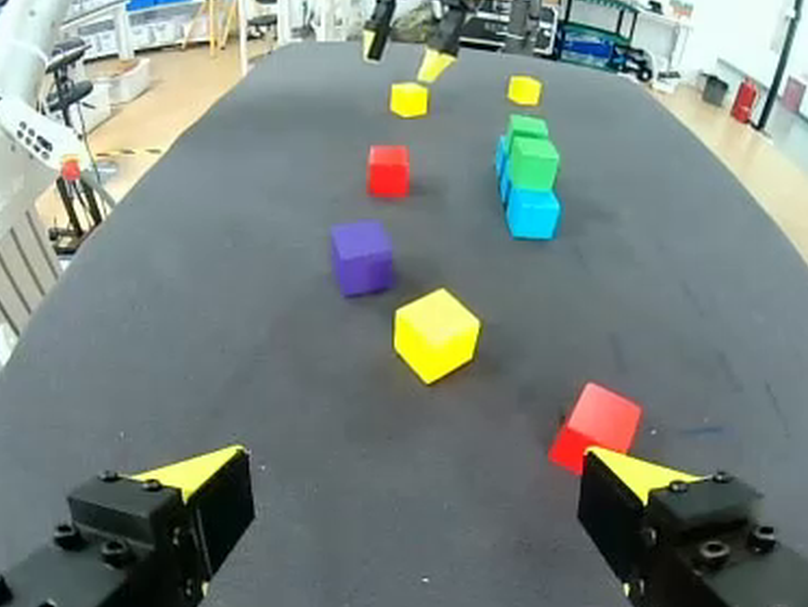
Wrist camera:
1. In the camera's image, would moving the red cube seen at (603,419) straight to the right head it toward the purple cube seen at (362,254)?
no
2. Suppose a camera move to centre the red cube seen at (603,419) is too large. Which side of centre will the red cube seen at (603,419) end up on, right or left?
left
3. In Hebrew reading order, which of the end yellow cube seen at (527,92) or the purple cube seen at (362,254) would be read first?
the end yellow cube
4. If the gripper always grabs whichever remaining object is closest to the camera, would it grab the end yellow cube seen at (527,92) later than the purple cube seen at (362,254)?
yes
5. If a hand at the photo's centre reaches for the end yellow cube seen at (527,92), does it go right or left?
right
